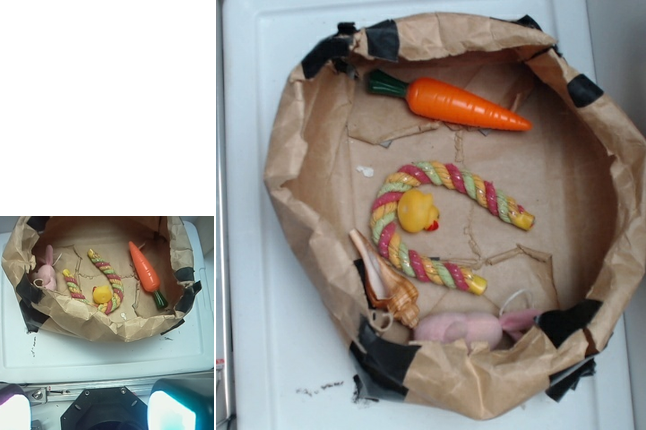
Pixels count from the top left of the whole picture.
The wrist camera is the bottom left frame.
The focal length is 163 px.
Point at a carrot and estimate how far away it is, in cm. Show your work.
Location: (145, 271)
Edge pixels: (130, 242), (163, 307)
Apparent size = √((163 − 130)² + (307 − 242)²) = 73 px
Actual size ≈ 13.2 cm
Distance = focal length × actual size / apparent size = 163 × 13.2 / 73 = 29.5 cm
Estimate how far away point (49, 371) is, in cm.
29.1
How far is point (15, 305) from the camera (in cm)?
30.3
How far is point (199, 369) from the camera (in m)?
0.284
